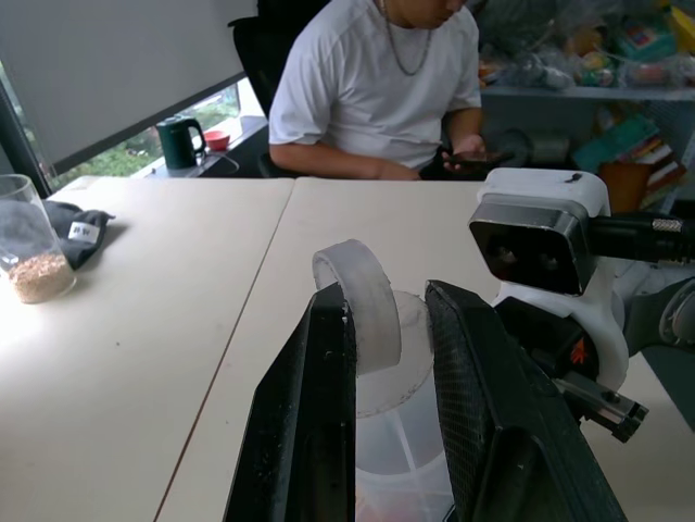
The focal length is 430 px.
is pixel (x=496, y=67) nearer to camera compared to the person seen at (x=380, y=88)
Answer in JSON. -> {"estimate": false}
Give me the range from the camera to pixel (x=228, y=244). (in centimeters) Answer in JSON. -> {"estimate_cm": 55.1}
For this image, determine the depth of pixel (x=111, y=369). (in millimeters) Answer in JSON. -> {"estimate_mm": 379}
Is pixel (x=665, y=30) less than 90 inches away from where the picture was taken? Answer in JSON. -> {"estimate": true}
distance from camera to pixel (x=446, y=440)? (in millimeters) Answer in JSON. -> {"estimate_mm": 80}
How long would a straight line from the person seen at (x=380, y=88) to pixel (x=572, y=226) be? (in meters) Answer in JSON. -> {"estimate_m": 0.881}
